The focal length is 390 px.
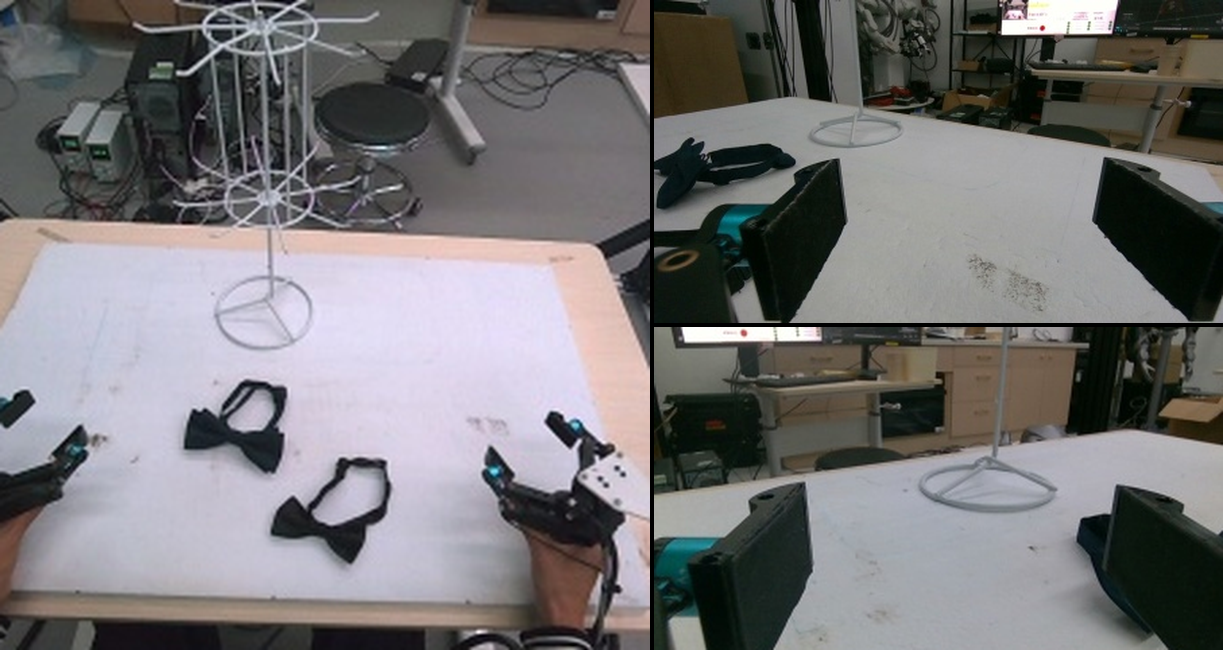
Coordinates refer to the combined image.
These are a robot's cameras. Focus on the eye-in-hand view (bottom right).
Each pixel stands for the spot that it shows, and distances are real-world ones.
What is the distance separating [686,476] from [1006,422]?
254.0 cm

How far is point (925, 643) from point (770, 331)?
1.716 m

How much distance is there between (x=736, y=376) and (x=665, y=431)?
3.577 ft

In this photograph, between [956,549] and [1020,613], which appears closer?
[1020,613]

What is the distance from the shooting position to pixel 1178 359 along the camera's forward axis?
11.179 ft

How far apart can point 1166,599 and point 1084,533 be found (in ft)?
0.690

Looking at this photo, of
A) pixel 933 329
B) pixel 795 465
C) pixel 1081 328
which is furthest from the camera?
pixel 1081 328

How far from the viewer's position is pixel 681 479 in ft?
4.816

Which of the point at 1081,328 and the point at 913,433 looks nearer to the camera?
the point at 913,433

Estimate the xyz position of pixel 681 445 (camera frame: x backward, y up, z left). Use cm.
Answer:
(-240.5, 27.6, 165.6)

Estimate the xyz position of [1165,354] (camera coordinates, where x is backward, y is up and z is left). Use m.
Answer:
(-3.247, 1.099, -1.855)

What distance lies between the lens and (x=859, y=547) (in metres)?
0.281

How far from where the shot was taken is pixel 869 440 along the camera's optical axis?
2.150 metres

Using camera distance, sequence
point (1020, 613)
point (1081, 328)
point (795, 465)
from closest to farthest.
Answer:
point (1020, 613) < point (795, 465) < point (1081, 328)

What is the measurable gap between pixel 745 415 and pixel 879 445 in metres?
1.004

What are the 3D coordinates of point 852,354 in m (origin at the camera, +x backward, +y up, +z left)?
(-2.537, 0.887, 0.569)

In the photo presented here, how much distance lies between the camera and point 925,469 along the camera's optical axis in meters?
0.465

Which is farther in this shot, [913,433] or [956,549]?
[913,433]

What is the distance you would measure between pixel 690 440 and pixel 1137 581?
2.862 metres

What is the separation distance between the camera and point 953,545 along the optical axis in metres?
0.287

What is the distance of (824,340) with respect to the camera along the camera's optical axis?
1773mm

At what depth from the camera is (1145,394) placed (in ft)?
11.389

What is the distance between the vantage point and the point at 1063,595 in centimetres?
23.2
